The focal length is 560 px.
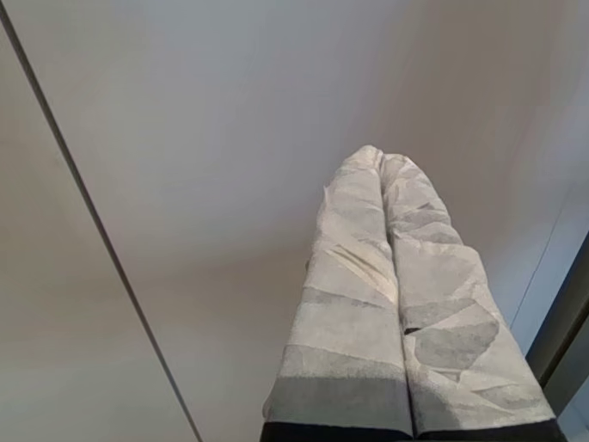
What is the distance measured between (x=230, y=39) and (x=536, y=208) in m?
0.44

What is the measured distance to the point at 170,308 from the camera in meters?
0.52

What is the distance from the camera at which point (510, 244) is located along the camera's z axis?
67.2cm

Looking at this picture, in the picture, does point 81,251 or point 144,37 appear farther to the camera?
point 81,251

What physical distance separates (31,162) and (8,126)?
2.9 centimetres

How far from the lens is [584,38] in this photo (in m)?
0.45

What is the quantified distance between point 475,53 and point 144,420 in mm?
523

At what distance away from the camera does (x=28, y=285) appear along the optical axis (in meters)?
0.44

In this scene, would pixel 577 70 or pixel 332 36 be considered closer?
pixel 332 36

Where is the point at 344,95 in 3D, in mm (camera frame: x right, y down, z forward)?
(37, -91, 401)

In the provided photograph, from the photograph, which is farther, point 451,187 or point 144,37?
point 451,187

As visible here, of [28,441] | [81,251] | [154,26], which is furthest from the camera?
[28,441]

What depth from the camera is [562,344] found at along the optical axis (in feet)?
3.11

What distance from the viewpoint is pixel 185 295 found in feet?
1.67

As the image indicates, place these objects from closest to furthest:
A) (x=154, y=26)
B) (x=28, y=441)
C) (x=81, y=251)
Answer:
(x=154, y=26)
(x=81, y=251)
(x=28, y=441)

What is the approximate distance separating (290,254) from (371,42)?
0.21 m

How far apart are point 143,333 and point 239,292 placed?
0.311 feet

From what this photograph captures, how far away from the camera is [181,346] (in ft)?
1.85

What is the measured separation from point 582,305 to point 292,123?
2.193 ft

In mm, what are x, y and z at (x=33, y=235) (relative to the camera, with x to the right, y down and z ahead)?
(-182, 10, 403)

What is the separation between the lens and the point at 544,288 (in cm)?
81.8

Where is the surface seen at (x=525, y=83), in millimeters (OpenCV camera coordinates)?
(200, -118, 465)

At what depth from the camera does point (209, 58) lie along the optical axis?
338 mm
